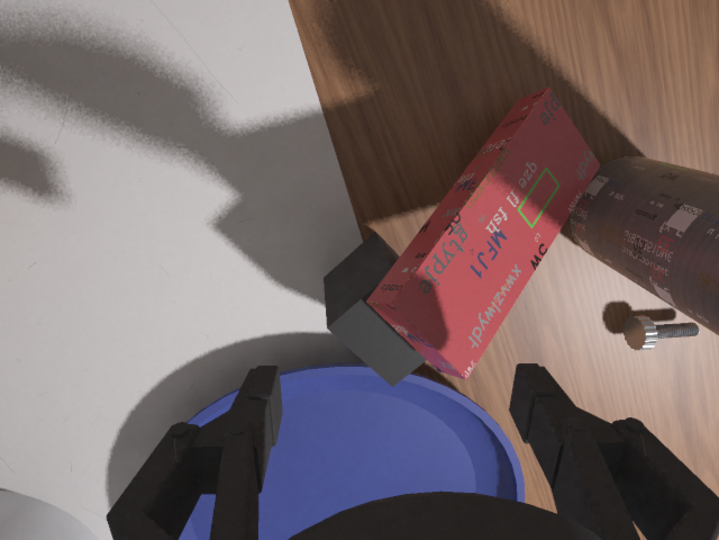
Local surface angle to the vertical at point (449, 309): 59°
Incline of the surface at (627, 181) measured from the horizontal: 90°
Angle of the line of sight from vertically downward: 23°
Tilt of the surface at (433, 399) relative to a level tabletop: 23°
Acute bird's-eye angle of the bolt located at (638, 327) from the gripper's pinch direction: 1°
